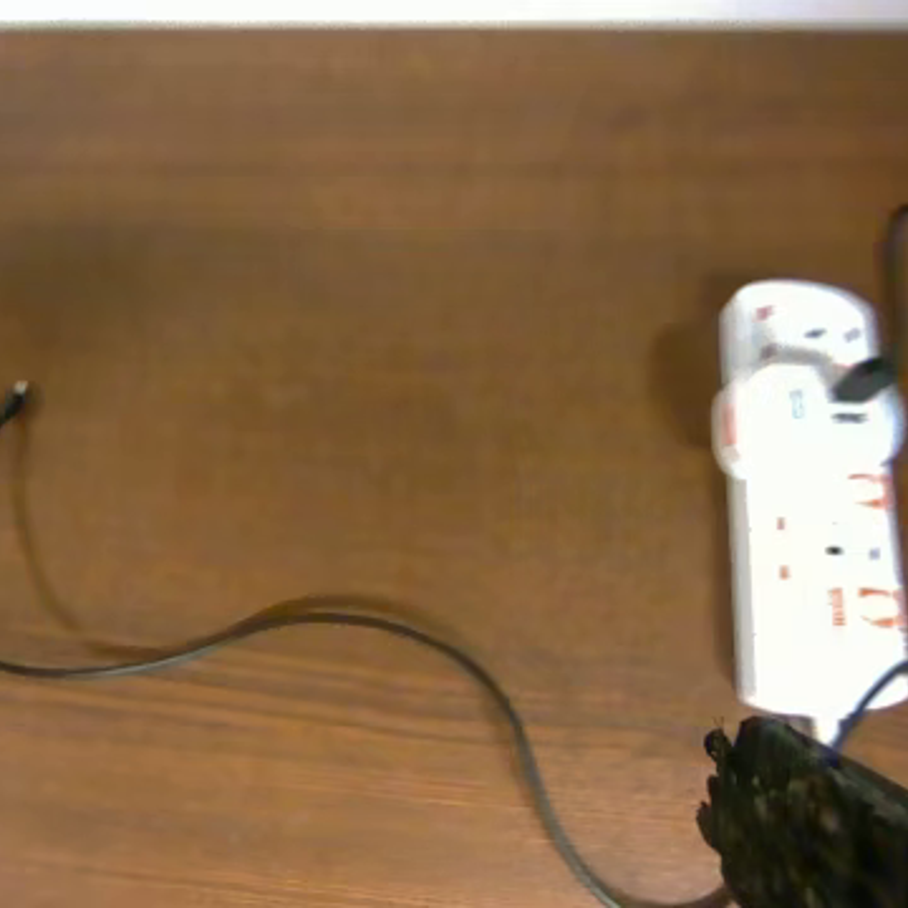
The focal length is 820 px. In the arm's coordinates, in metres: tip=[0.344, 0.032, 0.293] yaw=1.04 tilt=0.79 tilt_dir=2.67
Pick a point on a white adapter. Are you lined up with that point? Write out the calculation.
White adapter: pixel (805, 445)
Going straight down, the gripper lands at: (379, 758)
Gap right in the image: about 0.186 m
Gap up in the image: about 0.128 m
Image right, in the arm's axes = (cos(yaw), sin(yaw)) = (cos(1.04), sin(1.04)) = (0.506, 0.862)
Image up, in the arm's axes = (-sin(yaw), cos(yaw)) = (-0.862, 0.506)
Move = gap right * image right + gap up * image up = 0.186 * (0.506, 0.862) + 0.128 * (-0.862, 0.506) = (-0.016, 0.225) m
Goal = tip + move = (0.344, 0.032) + (-0.016, 0.225) = (0.328, 0.257) m
Distance to move = sqrt((-0.016)^2 + 0.225^2) = 0.226 m
Lined up (within 0.02 m)? 0.226 >= 0.02, so no
